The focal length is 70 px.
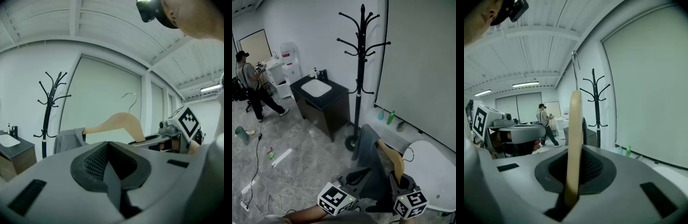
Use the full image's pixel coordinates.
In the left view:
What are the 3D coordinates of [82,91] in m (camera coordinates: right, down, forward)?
(-0.506, -0.358, 1.063)

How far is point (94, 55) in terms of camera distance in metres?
1.10

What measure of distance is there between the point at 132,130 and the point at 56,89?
109.3cm

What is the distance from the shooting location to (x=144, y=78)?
58.94 inches

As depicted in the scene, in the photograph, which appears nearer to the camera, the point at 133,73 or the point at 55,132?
the point at 55,132

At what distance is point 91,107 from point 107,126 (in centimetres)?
98.8

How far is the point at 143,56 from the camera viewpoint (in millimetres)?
1233

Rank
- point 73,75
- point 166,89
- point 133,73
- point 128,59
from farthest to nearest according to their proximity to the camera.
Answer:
point 166,89
point 133,73
point 128,59
point 73,75

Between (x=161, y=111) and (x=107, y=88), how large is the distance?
1752 mm

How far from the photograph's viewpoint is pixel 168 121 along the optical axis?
0.16 metres

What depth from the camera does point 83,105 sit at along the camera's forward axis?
1047mm

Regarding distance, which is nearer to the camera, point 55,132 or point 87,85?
point 55,132

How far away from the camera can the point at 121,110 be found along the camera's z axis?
1294mm

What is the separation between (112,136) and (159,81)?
2.02m

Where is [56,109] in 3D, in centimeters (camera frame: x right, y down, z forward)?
(-75.9, -2.6, 73.9)

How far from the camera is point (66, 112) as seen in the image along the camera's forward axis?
94.4 cm

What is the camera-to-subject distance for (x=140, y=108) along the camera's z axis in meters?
1.48
